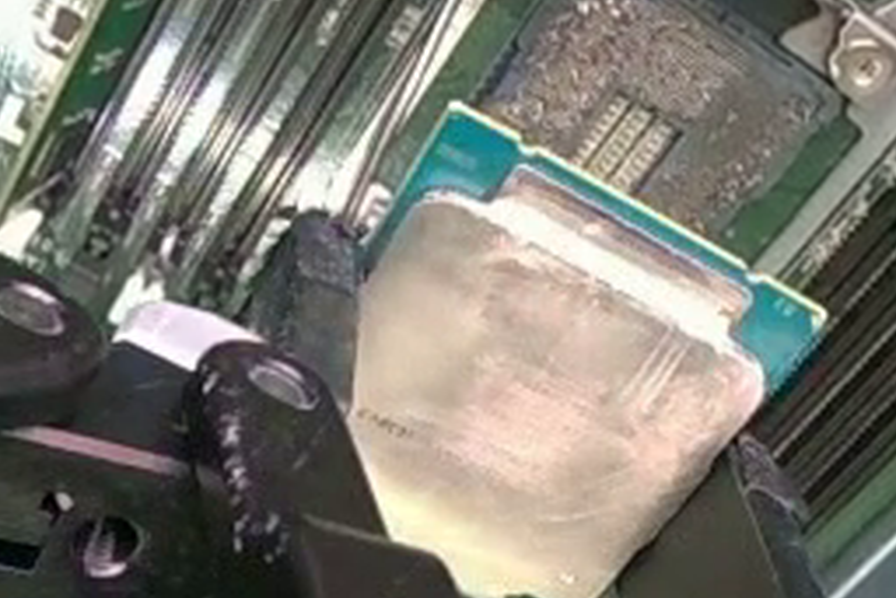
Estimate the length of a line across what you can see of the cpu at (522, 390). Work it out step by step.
True size ≈ 4.2 cm
Endpoints: (361, 299), (696, 489)
Apparent size = √((696 - 361)² + (489 - 299)²) = 385 px
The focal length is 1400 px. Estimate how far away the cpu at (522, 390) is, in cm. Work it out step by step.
Depth = focal length × true size / apparent size = 1400 × 4.2 / 385 = 15.3 cm
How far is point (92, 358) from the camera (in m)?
0.10
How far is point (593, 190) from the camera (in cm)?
13.7
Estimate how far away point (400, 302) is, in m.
0.14
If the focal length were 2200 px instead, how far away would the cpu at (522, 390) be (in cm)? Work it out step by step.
Depth = focal length × true size / apparent size = 2200 × 4.2 / 385 = 24.0 cm
